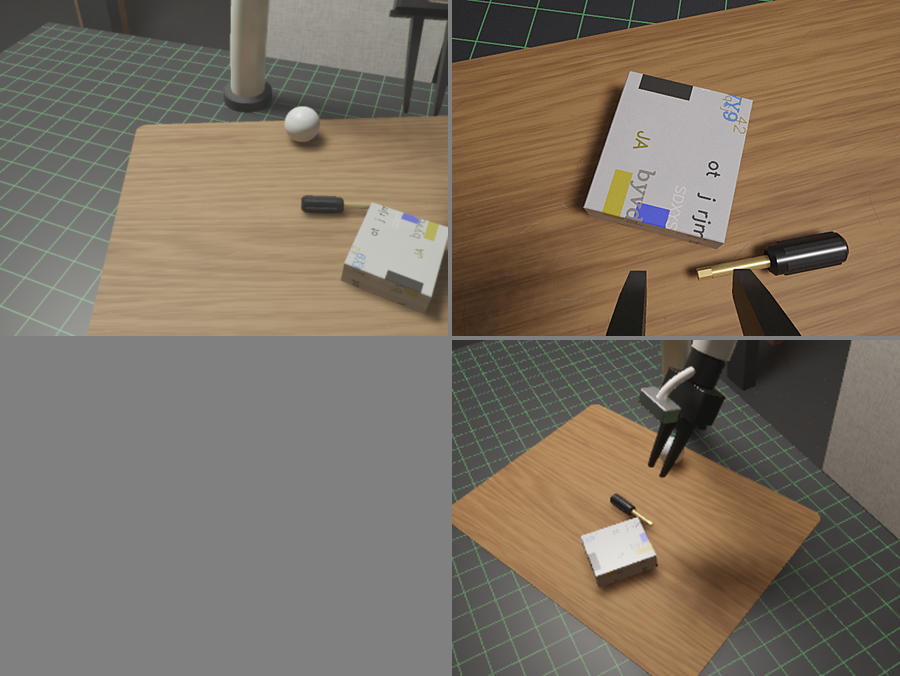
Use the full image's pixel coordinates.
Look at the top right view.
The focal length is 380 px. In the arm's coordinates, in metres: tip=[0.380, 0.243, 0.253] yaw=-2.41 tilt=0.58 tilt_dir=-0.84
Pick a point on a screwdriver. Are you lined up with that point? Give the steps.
Screwdriver: at (788, 256)
Where the gripper would land: (673, 290)
Offset right in the image ≈ 0.080 m
Offset up in the image ≈ 0.020 m
Image right, in the arm's axes = (cos(yaw), sin(yaw)) = (cos(-2.41), sin(-2.41)) = (-0.744, -0.668)
Image up, in the arm's axes = (-sin(yaw), cos(yaw)) = (0.668, -0.744)
Move = offset right × image right + offset up × image up = 0.080 × (-0.744, -0.668) + 0.020 × (0.668, -0.744) = (-0.046, -0.068) m
New position = tip + move = (0.380, 0.243) + (-0.046, -0.068) = (0.334, 0.175) m
Distance to move = √((-0.046)² + (-0.068)²) = 0.082 m
Lined up (within 0.02 m)? 0.082 ≥ 0.02, so no
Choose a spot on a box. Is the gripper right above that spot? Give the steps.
Box: at (671, 160)
Where the gripper would land: (673, 290)
Offset right in the image ≈ 0.000 m
Offset up in the image ≈ 0.088 m
Image right, in the arm's axes = (cos(yaw), sin(yaw)) = (cos(-2.41), sin(-2.41)) = (-0.744, -0.668)
Image up, in the arm's axes = (-sin(yaw), cos(yaw)) = (0.668, -0.744)
Move = offset right × image right + offset up × image up = 0.000 × (-0.744, -0.668) + 0.088 × (0.668, -0.744) = (0.059, -0.065) m
New position = tip + move = (0.380, 0.243) + (0.059, -0.065) = (0.439, 0.178) m
Distance to move = √(0.059² + (-0.065)²) = 0.088 m
Lined up (within 0.02 m)? 0.088 ≥ 0.02, so no
